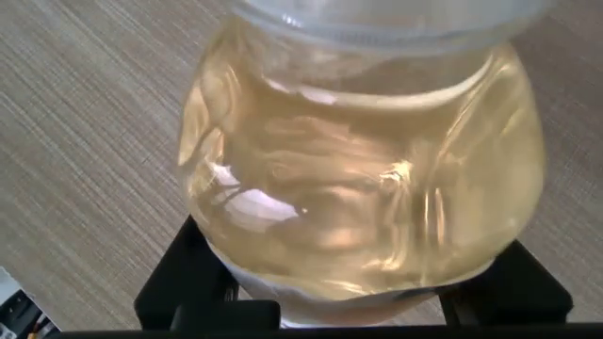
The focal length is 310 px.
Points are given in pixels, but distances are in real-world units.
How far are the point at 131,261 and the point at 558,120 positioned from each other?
11.52 inches

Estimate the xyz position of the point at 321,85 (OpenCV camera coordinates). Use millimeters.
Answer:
(13, -52, 192)

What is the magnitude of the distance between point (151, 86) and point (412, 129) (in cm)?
16.7

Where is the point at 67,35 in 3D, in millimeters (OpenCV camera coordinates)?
(-158, -91, 207)

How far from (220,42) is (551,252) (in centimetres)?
25.0

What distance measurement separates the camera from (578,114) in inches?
8.41

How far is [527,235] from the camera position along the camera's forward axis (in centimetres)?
19.0

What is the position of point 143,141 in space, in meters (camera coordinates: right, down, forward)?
(-0.099, -0.017, 0.194)

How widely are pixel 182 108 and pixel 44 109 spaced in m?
0.086

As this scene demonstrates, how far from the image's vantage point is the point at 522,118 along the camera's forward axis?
202mm

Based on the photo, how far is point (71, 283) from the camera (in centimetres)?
17.4

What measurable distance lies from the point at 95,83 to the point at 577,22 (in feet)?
1.156

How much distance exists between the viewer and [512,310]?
0.065m

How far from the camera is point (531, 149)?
19.6cm

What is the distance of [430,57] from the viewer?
20.0 centimetres

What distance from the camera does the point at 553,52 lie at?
22.7 cm

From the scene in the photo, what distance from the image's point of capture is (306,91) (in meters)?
0.189

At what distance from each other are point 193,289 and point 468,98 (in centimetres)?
18.6
